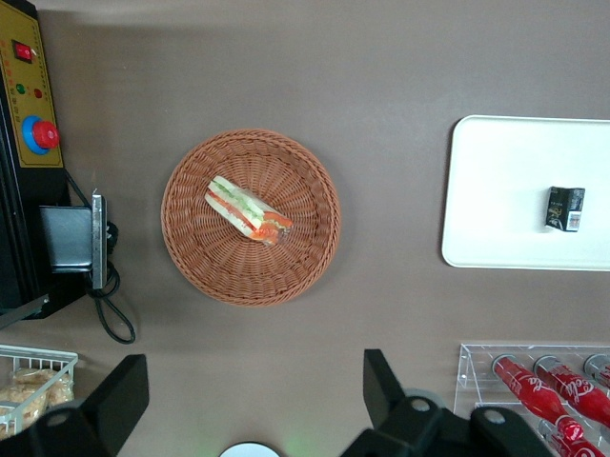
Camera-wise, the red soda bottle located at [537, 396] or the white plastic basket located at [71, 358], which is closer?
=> the red soda bottle
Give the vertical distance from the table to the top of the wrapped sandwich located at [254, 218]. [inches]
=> approx. 5 inches
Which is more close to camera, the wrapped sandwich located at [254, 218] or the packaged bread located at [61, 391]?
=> the wrapped sandwich
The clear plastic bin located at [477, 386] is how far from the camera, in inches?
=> approx. 28 inches
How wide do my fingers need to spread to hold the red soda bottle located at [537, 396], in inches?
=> approx. 2 inches
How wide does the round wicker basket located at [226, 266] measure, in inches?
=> approx. 12 inches
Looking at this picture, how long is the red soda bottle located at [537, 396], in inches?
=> approx. 7 inches
